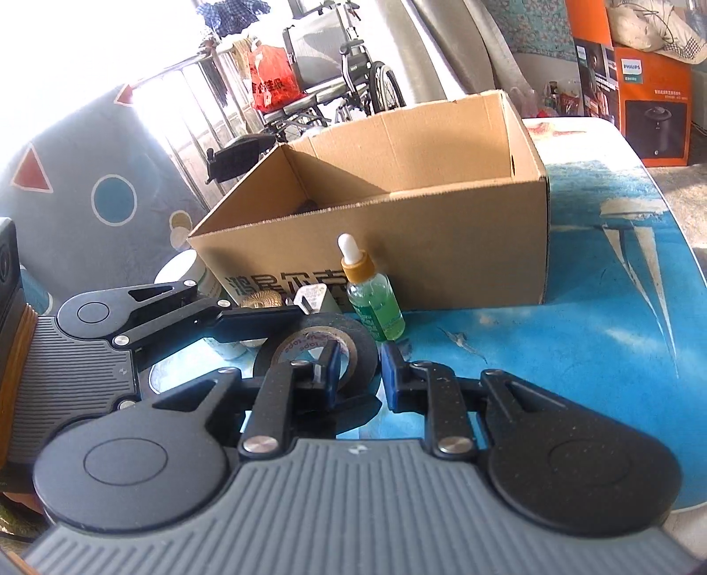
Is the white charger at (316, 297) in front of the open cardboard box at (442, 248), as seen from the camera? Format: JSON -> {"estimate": false}
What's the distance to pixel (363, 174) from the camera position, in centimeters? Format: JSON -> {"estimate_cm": 45.8}
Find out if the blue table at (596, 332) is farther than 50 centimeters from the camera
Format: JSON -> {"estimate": false}
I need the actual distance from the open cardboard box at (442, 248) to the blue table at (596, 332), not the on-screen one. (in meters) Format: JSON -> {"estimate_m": 0.147}
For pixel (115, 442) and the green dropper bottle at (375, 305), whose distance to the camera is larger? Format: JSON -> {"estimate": "green dropper bottle at (375, 305)"}
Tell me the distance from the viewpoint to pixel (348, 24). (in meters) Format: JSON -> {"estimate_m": 1.462}
